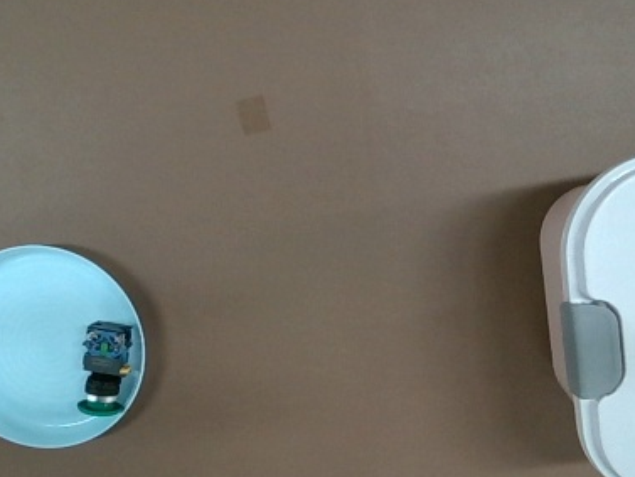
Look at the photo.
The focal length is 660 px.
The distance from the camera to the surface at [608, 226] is 415 mm.
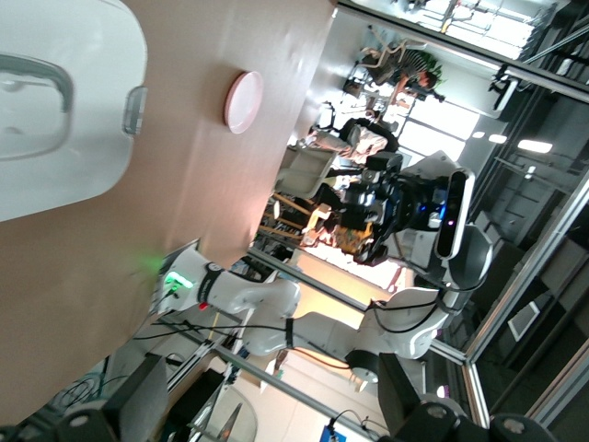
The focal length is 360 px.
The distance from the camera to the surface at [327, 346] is 871 mm.
